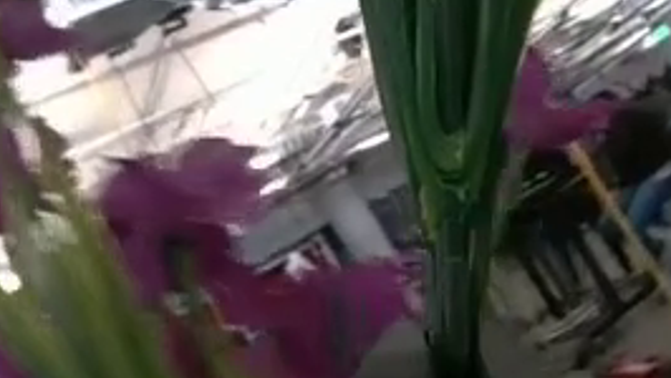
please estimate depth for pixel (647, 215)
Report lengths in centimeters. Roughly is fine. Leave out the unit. 445
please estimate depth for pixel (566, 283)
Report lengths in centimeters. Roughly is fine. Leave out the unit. 466
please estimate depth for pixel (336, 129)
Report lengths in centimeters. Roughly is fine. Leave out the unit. 486
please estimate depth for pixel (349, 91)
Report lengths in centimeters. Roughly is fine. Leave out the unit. 487
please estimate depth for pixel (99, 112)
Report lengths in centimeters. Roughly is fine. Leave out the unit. 433
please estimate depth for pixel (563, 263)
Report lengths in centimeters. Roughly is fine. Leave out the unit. 466
